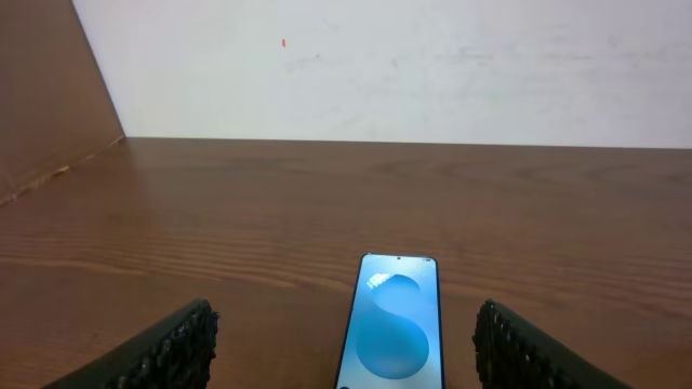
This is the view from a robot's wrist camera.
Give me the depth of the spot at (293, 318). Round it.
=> 30 centimeters.
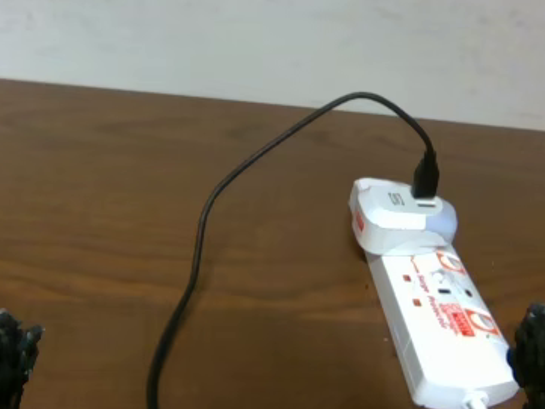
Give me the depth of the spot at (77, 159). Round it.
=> 46 centimeters.
